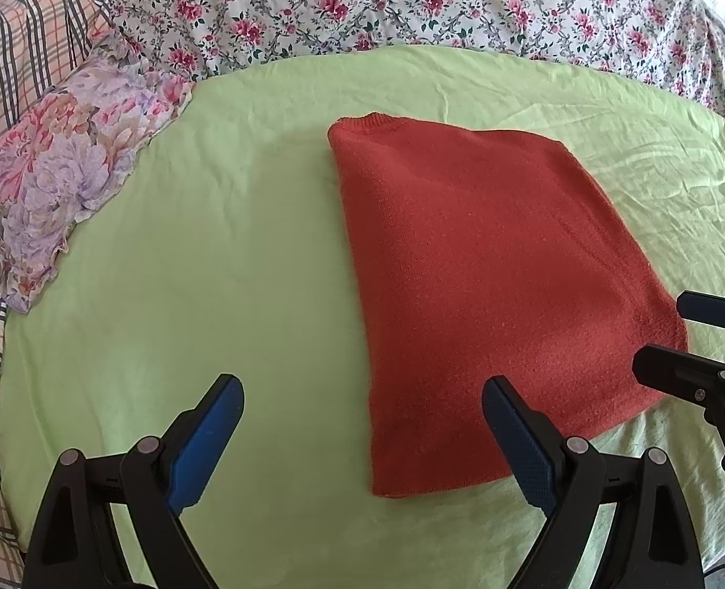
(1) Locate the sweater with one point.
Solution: 483,272
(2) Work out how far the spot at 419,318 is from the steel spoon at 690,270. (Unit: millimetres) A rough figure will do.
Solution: I can't tell, because I don't see any steel spoon.
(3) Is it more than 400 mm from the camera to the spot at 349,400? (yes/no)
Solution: no
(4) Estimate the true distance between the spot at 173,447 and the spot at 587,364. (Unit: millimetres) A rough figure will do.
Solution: The 3D distance between the spot at 173,447 and the spot at 587,364 comes to 204 mm.
